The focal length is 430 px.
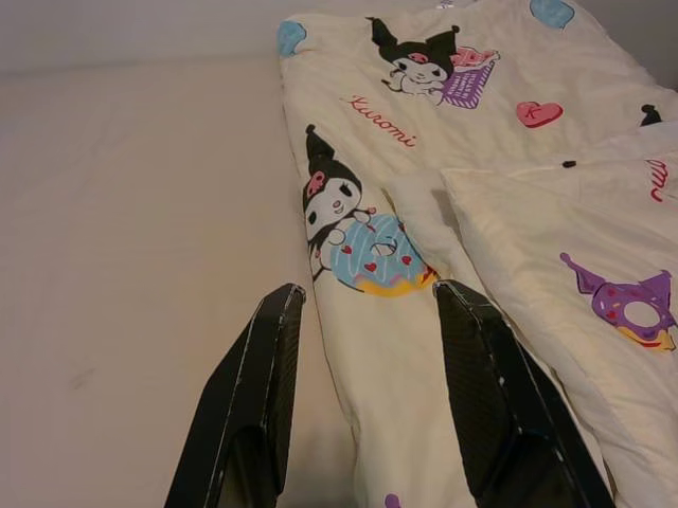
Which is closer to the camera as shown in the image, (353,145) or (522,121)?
(353,145)

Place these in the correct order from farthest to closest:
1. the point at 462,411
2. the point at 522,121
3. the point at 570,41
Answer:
the point at 570,41 → the point at 522,121 → the point at 462,411

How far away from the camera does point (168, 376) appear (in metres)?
0.445

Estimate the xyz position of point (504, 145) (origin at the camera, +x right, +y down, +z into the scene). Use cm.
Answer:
(24.7, -16.7, 67.6)

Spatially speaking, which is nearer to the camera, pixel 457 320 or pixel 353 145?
pixel 457 320

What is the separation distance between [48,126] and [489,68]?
81.3 centimetres

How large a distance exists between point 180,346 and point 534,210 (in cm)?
40.9

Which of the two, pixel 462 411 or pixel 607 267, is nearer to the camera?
pixel 462 411

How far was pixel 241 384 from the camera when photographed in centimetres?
7.4

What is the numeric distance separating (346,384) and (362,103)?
0.475 metres

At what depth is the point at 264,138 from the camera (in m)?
0.697

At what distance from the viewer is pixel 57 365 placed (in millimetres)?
461

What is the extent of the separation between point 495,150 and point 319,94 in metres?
0.292

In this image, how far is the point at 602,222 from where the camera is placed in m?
0.477

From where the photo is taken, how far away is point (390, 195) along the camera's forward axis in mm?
563

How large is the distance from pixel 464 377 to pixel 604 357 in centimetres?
35.5

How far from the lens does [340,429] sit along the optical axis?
1.358 feet

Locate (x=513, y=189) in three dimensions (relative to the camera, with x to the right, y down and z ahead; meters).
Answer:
(0.188, -0.071, 0.488)

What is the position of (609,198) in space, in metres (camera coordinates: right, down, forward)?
(0.300, -0.062, 0.494)

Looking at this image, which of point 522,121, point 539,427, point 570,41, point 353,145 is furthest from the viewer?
point 570,41

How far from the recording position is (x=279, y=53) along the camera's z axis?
85.8cm

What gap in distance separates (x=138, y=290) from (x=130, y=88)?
0.504 metres

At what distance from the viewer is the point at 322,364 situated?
0.453 m
